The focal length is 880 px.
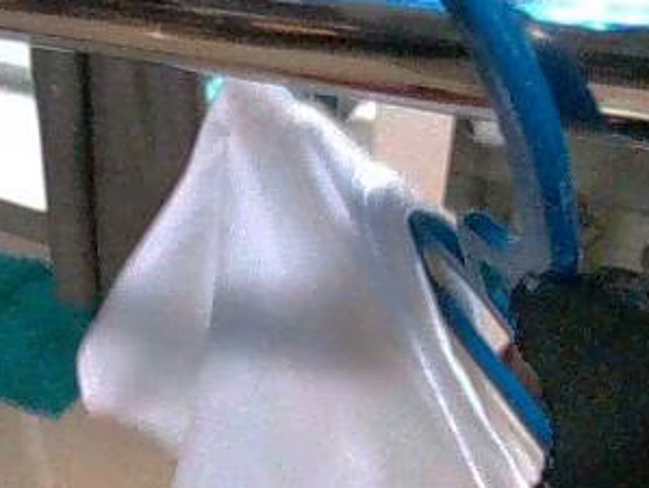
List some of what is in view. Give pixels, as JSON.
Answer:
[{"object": "blue hanger", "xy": [469, 31]}]

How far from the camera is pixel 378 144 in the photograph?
70.6 cm

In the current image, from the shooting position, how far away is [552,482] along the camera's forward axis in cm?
9.9

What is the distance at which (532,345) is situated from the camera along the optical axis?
105 millimetres

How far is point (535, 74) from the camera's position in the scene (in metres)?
0.095

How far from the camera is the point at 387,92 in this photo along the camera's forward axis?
0.399 ft

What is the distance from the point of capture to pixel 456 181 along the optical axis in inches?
28.60

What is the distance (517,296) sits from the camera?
111 millimetres

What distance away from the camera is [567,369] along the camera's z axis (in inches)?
3.80

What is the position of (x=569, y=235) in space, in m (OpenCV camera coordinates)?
(0.027, -0.001, 0.102)
